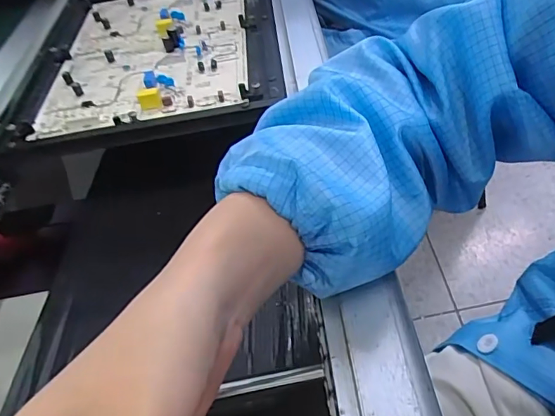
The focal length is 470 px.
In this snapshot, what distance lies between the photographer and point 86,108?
1.482 feet

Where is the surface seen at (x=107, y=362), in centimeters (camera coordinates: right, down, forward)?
(-5.9, 5.4, 17.9)

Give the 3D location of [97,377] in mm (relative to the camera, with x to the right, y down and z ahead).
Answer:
(-62, 58, 177)

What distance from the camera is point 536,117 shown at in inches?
9.38

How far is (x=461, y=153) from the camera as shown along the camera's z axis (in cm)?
28.4

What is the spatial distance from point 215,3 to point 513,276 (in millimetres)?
886

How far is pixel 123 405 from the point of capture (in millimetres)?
170

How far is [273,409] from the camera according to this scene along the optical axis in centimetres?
34.3

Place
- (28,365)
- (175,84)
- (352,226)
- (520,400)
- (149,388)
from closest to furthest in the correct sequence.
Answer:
(149,388), (352,226), (520,400), (28,365), (175,84)

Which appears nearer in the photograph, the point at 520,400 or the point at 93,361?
the point at 93,361

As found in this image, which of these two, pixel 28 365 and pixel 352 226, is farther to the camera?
pixel 28 365

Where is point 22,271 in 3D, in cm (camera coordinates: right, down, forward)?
(-42.4, 10.3, 85.6)

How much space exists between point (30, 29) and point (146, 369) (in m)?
0.552

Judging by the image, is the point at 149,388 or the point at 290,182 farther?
the point at 290,182

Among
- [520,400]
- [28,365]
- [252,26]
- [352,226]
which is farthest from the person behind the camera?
[252,26]

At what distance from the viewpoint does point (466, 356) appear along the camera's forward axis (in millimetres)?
422

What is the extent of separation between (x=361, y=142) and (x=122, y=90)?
1.009 ft

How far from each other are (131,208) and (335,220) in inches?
12.42

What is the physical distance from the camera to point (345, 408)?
235 millimetres

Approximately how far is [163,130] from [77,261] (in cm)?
15.3

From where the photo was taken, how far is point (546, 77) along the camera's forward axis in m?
0.223

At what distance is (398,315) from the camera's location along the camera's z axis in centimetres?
25.3

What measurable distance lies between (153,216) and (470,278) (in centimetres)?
82.8
